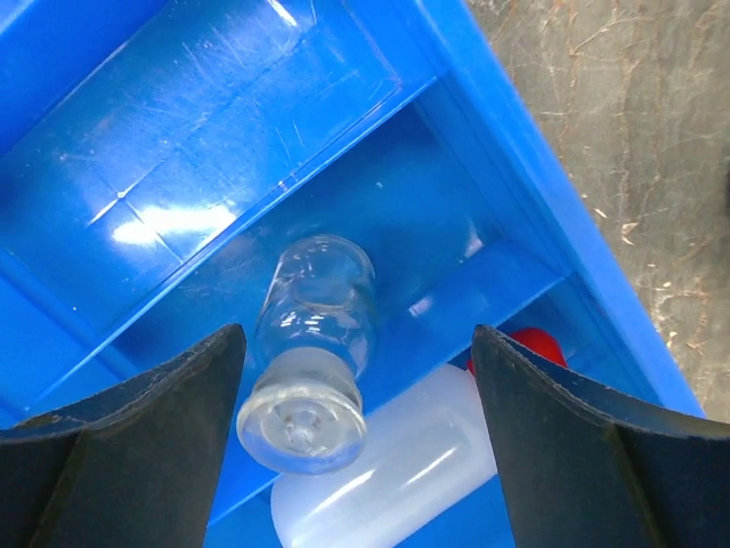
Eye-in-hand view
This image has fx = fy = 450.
As seen in the photo, which lies farther from the camera: point 163,365 or point 626,377?
Answer: point 626,377
How much distance separates the camera from point 79,89 (cm)? Leave out the unit.
Answer: 17.6
How much distance separates the camera from point 324,55 (cm)? Leave out the unit.
Answer: 17.9
So how far away from us is point 651,51 in this picture (cm)? Leave out the unit.
Answer: 19.6
In this picture, how far from the camera is point 558,17 (cm)? Leave out the unit.
Answer: 18.8
What's the distance from my viewpoint to point 349,163 (cm)? Leave out the unit.
Answer: 19.5
